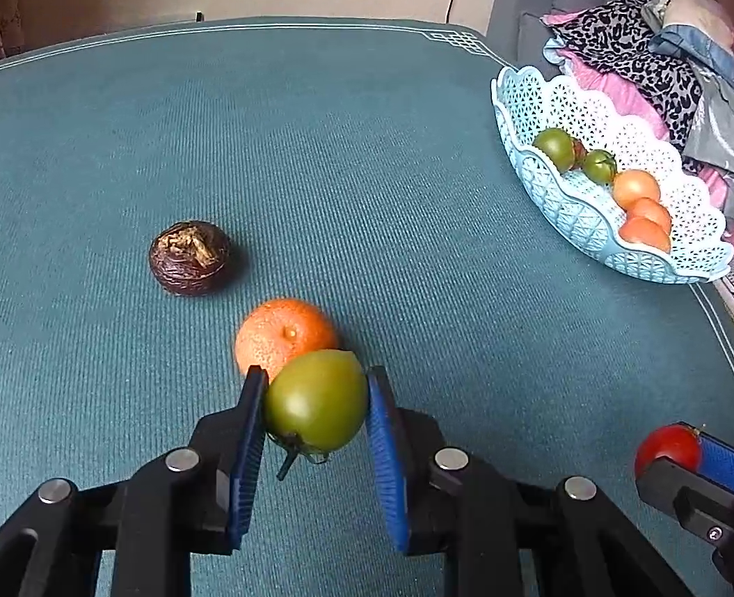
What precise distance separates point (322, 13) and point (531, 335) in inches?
55.20

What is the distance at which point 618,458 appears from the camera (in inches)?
7.18

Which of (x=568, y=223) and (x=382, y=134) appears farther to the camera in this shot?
(x=382, y=134)

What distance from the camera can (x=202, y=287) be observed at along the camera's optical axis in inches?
7.04

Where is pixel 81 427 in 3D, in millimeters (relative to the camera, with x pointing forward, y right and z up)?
(141, -114, -55)

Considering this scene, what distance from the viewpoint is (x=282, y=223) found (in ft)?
0.74

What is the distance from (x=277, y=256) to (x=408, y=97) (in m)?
0.21

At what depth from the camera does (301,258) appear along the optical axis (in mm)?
213

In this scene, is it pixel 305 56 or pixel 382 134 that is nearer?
pixel 382 134

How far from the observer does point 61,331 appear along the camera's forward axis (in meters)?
0.16

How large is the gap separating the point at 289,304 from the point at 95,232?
125 millimetres

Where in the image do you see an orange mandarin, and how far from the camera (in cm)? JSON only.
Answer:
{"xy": [280, 336], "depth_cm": 15.5}

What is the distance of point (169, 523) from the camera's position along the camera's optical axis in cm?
6.0

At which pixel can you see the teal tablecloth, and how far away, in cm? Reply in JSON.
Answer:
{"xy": [40, 164], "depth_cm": 21.3}

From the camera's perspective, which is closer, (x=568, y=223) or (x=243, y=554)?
(x=243, y=554)

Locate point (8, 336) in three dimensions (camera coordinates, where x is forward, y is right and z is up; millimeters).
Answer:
(149, -167, -21)

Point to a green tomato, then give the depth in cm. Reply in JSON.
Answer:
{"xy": [316, 400], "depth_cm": 10.4}

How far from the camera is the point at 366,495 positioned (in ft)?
0.51

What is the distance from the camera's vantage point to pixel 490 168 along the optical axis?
0.967ft

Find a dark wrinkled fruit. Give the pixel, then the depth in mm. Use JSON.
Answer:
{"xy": [190, 258], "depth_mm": 174}

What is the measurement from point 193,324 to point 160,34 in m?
0.38
